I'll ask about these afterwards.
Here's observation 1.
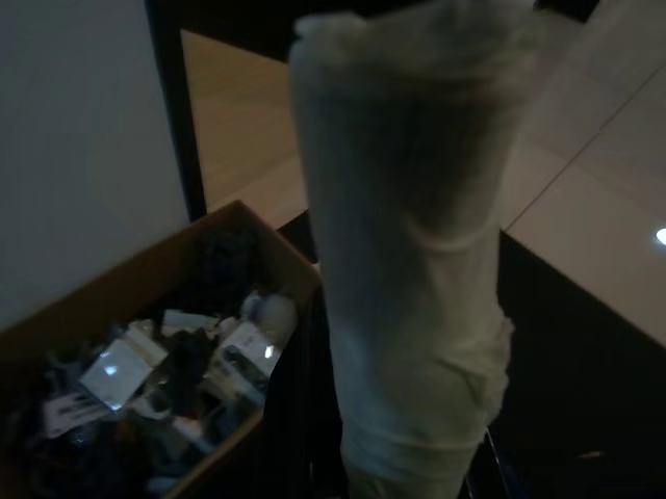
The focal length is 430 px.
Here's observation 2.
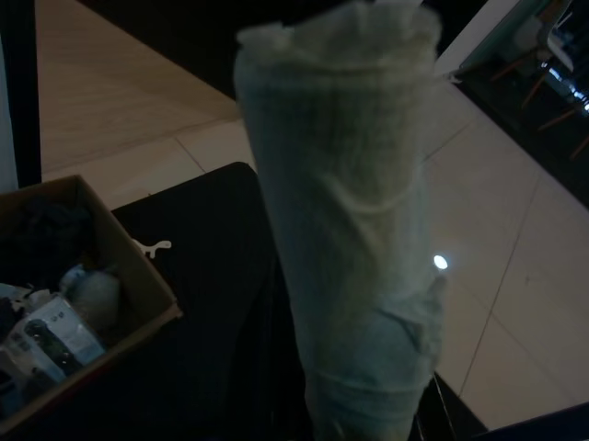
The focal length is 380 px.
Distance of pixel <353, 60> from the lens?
Around 11 cm
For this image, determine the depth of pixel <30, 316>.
Around 51 cm
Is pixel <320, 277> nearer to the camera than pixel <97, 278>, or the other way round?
Pixel <320, 277>
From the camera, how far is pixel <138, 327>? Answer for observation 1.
Around 64 cm
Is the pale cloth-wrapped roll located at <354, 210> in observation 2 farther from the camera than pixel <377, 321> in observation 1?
No
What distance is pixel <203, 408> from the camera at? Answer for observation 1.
Around 64 cm
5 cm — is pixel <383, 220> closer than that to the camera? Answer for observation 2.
No
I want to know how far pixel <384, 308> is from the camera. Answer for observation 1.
Around 11 cm
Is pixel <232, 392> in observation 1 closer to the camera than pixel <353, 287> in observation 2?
No
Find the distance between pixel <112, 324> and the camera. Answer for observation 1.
Around 71 cm
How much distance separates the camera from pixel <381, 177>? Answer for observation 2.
Around 9 cm
